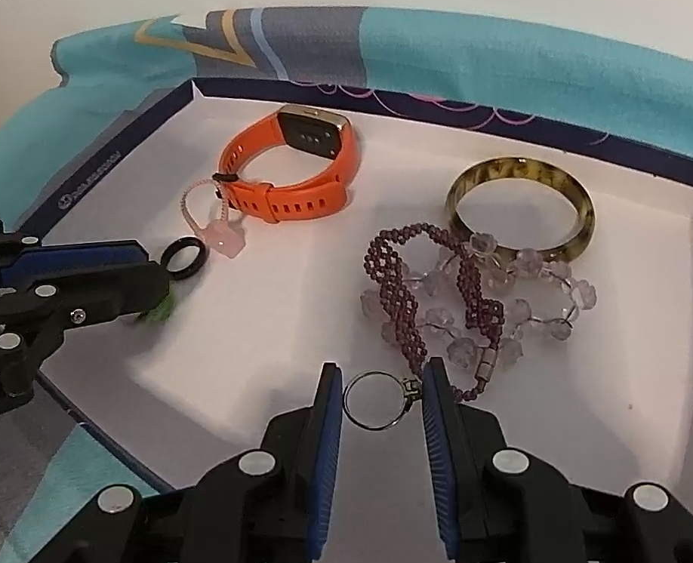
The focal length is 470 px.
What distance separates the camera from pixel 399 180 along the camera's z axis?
205 mm

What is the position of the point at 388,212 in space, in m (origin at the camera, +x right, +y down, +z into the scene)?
(0.018, -0.029, 0.194)

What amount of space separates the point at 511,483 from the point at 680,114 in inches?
8.91

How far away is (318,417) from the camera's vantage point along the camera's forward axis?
3.78 inches

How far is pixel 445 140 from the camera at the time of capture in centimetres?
20.5

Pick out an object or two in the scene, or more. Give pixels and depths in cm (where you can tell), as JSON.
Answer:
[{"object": "thin metal ring", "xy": [379, 402]}, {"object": "pink charm", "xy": [226, 242], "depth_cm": 19.5}, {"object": "orange watch", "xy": [293, 175]}, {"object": "black ring", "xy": [185, 261]}, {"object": "mottled bangle", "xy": [518, 210]}, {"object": "purple bead bracelet", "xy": [451, 299]}]

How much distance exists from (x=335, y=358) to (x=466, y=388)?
4.5cm

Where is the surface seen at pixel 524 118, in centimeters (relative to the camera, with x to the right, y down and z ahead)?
(7.5, -6.9, 17.9)

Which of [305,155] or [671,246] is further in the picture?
[305,155]

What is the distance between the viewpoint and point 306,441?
89 mm

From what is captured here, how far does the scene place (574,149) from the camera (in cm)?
17.4

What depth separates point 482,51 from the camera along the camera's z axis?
230 millimetres

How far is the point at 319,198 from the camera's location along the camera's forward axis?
18.8 cm

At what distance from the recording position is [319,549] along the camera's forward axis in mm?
70

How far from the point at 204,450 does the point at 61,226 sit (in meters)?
0.15

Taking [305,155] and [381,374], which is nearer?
[381,374]

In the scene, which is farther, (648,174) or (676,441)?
(648,174)

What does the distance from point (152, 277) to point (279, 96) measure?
0.434ft
